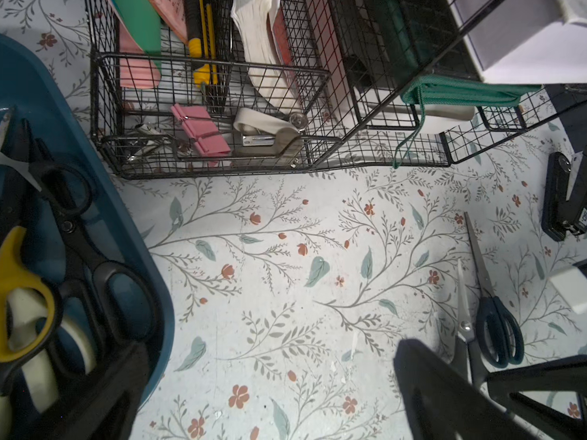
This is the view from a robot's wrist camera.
<question>Would a rule saying the gripper must be to the right of the scissors located at (x=495, y=320), in the camera's view, be satisfied?</question>
<answer>no</answer>
<question>Nudging the scissors located at (x=495, y=320) so it sits further from the image's vertical centre line means moving it which way, right or left?</question>
<answer>right</answer>
